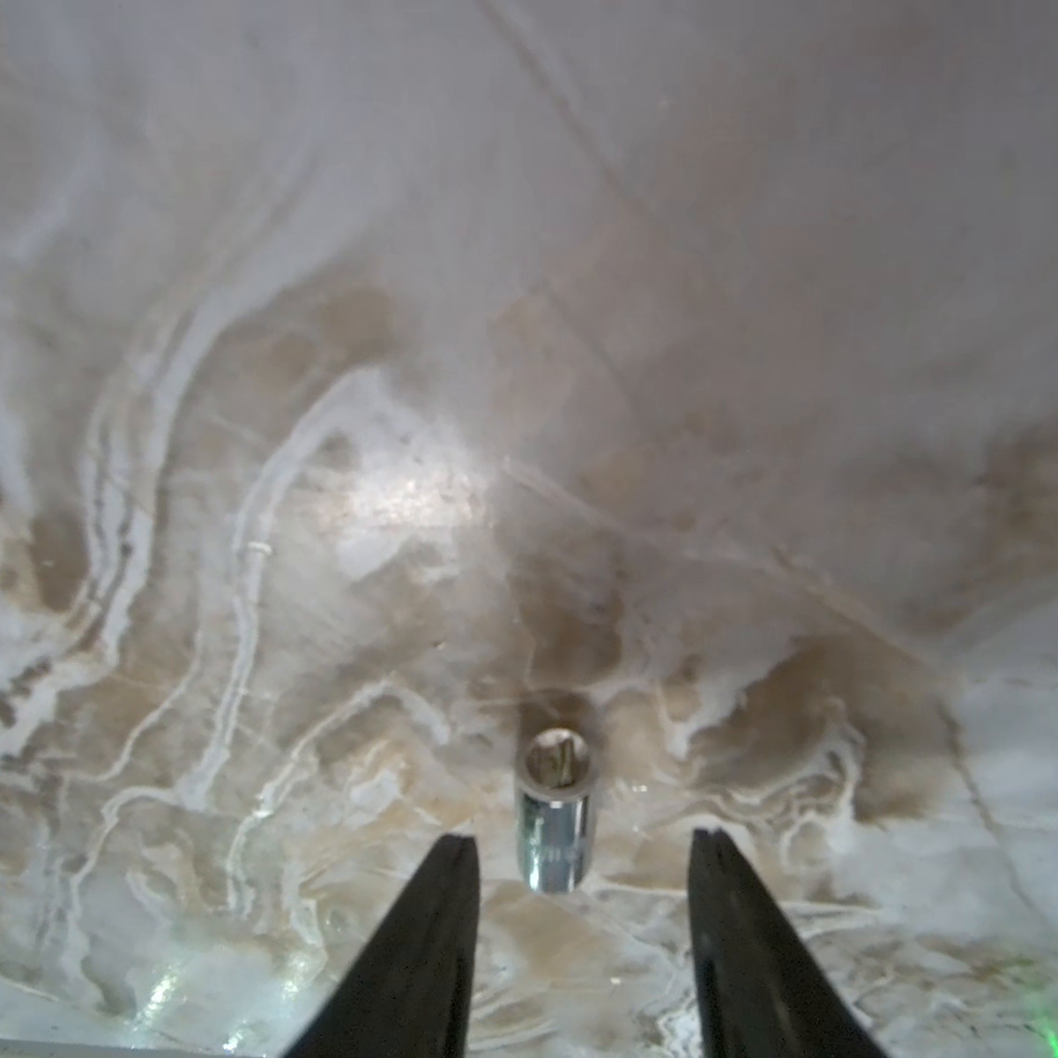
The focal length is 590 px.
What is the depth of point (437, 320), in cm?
6.6
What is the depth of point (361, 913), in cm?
13.8
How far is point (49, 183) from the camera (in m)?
0.06
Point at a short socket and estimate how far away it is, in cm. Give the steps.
Position in the image: (555, 762)
Opposite edges: (556, 727), (556, 892)
Size in pixels = 892 - 727 = 165 px
Actual size ≈ 2.9 cm
Distance from the camera = focal length × actual size / size in pixels = 590 × 2.9 / 165 = 10.4 cm
